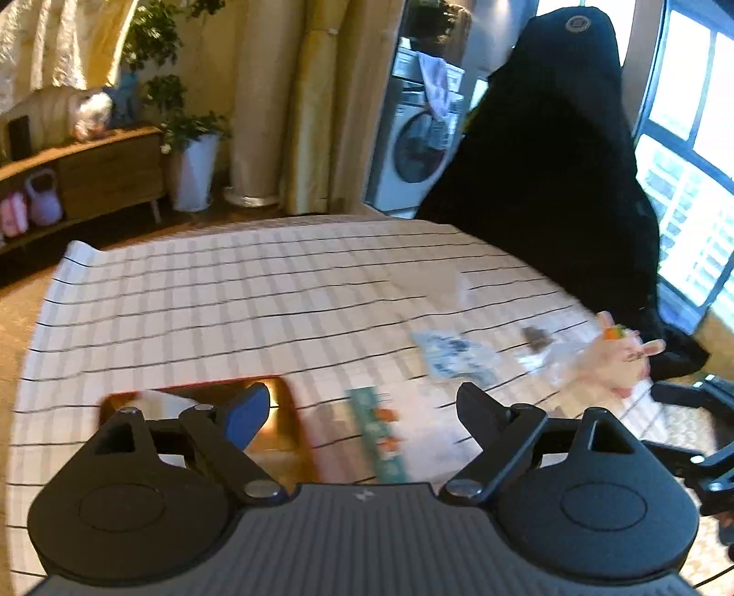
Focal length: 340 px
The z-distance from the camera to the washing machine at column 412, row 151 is 1.810 m.
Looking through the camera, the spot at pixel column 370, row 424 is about 0.304 m away.
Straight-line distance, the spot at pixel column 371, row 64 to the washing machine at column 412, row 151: 0.626 m.
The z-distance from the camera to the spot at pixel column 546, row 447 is 0.082 m.
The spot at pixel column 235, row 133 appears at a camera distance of 1.457 m.
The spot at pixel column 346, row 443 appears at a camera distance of 0.305 m.
